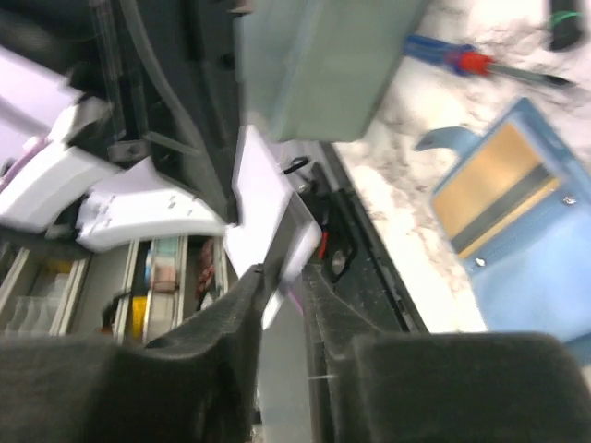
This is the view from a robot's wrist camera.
1. How far away is the screwdriver @ (463, 59) from the hand's fingertips? Use centimetres. Roughly is fine. Number only.
23
